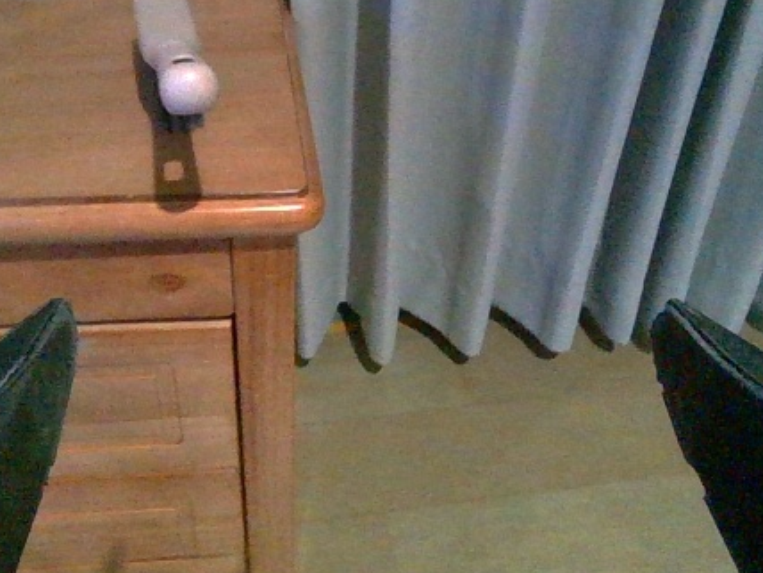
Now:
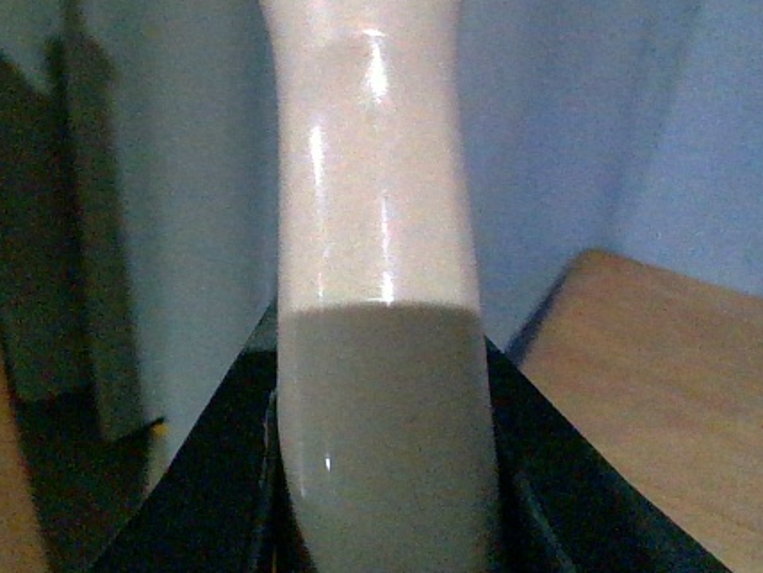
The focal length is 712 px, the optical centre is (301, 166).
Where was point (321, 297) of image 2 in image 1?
moved
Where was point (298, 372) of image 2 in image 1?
moved
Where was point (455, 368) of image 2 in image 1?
on the gripper
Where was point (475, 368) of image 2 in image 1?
on the gripper
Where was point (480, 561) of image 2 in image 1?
on the gripper
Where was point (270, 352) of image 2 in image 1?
on the gripper
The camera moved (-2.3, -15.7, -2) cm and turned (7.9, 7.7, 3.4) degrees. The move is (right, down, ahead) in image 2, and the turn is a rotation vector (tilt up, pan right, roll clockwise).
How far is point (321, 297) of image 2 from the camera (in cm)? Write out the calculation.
Match in image 1: it moved, so can't triangulate
Depth by eye ≈ 7.4 cm
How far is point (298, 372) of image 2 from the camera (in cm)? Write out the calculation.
Match in image 1: it moved, so can't triangulate
Depth by eye ≈ 7.4 cm
